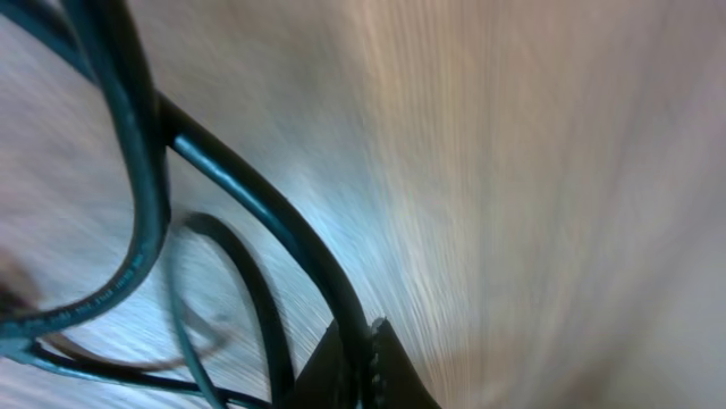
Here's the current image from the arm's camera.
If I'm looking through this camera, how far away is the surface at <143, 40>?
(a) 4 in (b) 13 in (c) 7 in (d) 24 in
(a) 4 in

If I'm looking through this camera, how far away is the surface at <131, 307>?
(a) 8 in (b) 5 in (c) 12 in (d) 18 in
(b) 5 in

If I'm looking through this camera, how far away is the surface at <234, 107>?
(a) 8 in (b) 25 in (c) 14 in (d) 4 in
(d) 4 in

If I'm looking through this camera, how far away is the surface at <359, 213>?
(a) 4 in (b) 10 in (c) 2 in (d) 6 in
(d) 6 in

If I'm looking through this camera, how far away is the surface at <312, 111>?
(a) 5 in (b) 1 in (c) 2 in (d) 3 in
(a) 5 in

